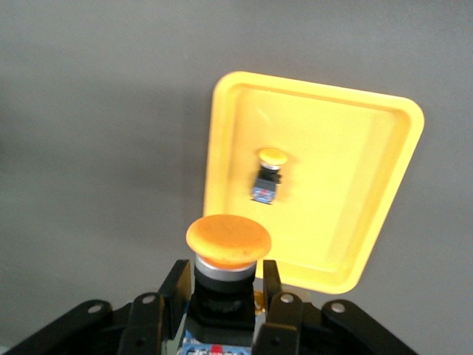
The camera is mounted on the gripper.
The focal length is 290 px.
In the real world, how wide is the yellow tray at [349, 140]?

0.265 metres.

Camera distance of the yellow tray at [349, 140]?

0.398 metres.

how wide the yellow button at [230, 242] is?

0.037 metres.

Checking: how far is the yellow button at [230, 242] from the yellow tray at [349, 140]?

0.327 metres.

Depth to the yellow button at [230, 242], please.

0.123 metres.

